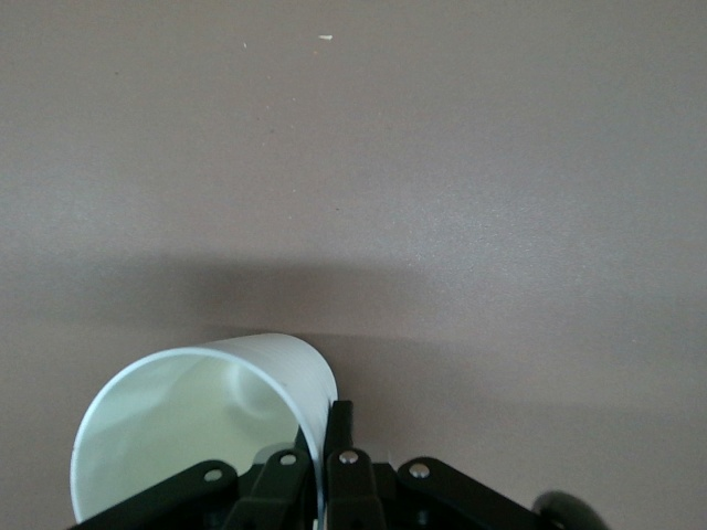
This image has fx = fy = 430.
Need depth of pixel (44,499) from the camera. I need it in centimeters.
Looks like 20.7 centimeters.

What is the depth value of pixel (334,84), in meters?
Its depth is about 0.202 meters.

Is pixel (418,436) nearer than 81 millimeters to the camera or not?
No.

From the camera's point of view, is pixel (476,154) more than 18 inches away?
No.

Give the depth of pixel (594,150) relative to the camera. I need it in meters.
Looks like 0.197 meters.

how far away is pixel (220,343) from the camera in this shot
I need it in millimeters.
It's 147 millimeters away.

